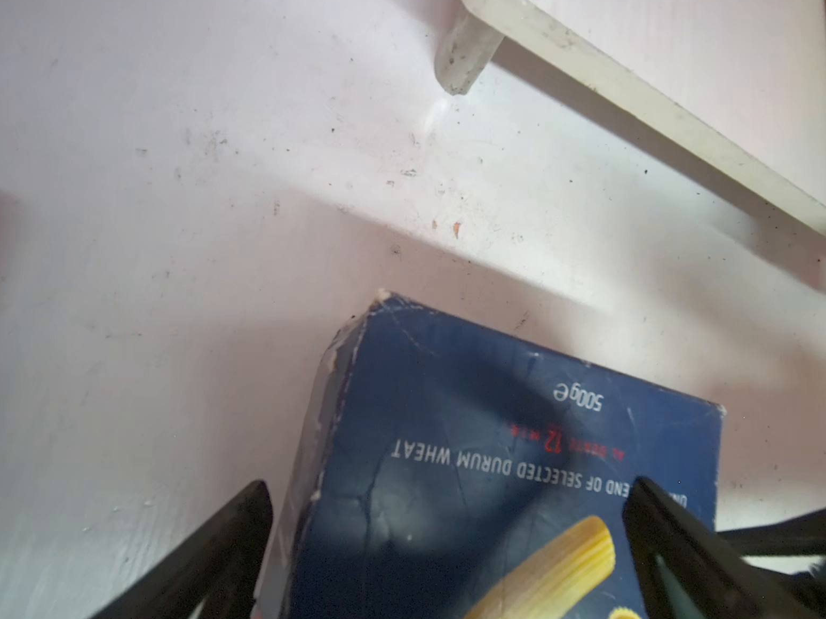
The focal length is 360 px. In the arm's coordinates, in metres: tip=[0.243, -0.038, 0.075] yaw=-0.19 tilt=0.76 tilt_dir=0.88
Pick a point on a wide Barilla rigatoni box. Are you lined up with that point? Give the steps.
Wide Barilla rigatoni box: pixel (476, 450)
Going straight down, the gripper lands at: (443, 505)
Gap right in the picture ≈ 0.008 m
Gap up in the picture ≈ 0.013 m
Picture right, in the arm's axes = (cos(yaw), sin(yaw)) = (cos(-0.19), sin(-0.19)) = (0.982, -0.189)
Picture up, in the arm's axes = (-sin(yaw), cos(yaw)) = (0.189, 0.982)
Move = gap right * picture right + gap up * picture up = 0.008 * (0.982, -0.189) + 0.013 * (0.189, 0.982) = (0.010, 0.011) m
Target = tip + move = (0.243, -0.038) + (0.010, 0.011) = (0.253, -0.027) m
Length of the move = sqrt(0.010^2 + 0.011^2) = 0.015 m
Lined up (within 0.02 m)? 0.015 < 0.02, so yes
